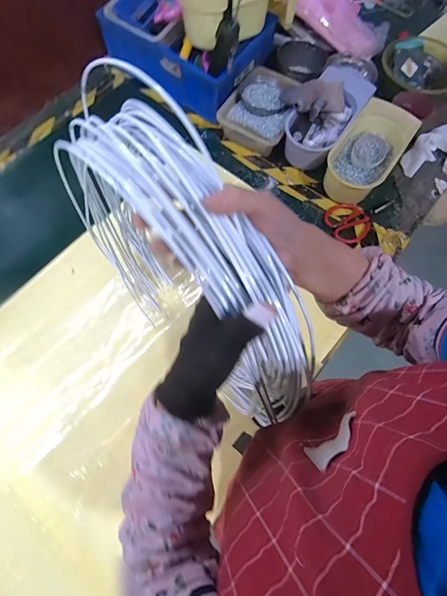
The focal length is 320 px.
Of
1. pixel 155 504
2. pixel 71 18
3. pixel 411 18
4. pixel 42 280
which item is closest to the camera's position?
pixel 155 504

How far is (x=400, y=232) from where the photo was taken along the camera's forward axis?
0.785 metres

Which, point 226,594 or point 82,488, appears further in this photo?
point 82,488

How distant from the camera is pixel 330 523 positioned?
21.8 cm

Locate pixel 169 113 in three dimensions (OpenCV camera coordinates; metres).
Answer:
(-0.153, -0.528, 0.926)

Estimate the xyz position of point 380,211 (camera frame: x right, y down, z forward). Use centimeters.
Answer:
(39.5, -21.7, 81.1)

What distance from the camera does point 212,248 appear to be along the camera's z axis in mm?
287

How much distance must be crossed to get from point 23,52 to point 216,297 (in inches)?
36.13

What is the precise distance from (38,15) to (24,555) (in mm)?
1133

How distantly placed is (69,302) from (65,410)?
229 millimetres

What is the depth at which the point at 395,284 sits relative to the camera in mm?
344

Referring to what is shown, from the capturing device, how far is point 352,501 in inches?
8.72

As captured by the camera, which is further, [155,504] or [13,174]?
[13,174]

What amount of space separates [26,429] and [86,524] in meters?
0.209

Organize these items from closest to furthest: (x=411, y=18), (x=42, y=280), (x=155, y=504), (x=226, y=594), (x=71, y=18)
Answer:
(x=226, y=594)
(x=155, y=504)
(x=42, y=280)
(x=71, y=18)
(x=411, y=18)

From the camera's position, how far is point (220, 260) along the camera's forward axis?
28.7cm

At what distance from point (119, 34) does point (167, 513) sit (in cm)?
107.7

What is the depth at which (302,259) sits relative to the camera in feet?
1.054

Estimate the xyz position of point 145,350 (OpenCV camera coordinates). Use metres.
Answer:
(-0.166, 0.111, 0.685)

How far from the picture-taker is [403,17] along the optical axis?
1.138m

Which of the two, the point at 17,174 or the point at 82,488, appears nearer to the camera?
the point at 82,488

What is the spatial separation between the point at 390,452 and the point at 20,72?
1.090 meters

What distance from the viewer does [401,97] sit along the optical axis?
90.8cm
